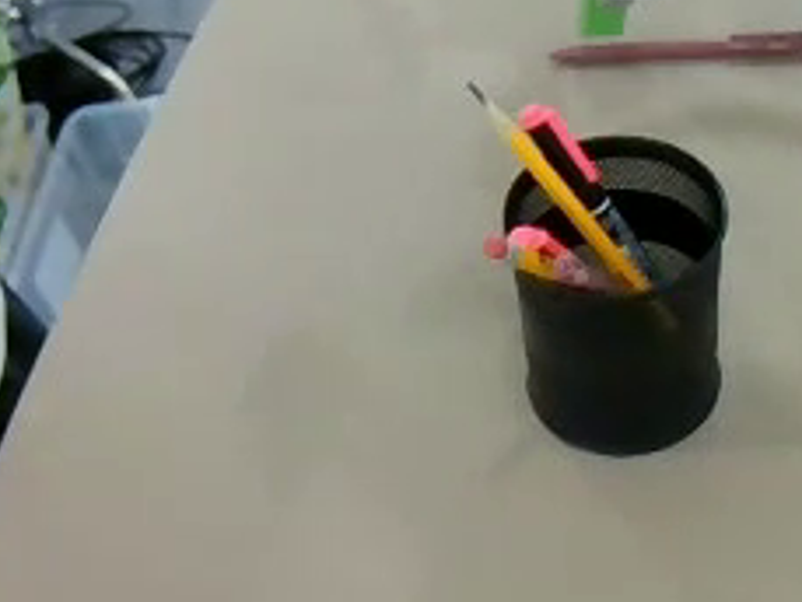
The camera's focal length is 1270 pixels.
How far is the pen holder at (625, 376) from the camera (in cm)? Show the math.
Real span ≈ 7.2 cm
Opposite edges: (519, 291), (715, 300)
Span in the image = √((715 - 519)² + (300 - 291)²) = 196 px
Depth = focal length · real span / span in the image = 1270 · 7.2 / 196 = 46.7 cm
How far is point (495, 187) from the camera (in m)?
0.613
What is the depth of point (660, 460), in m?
0.516
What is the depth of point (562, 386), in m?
0.494
